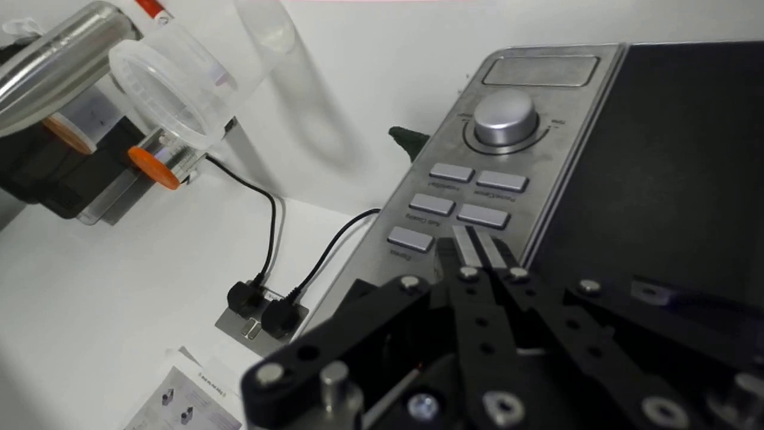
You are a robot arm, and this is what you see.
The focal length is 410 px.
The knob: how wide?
Roughly 0.030 m.
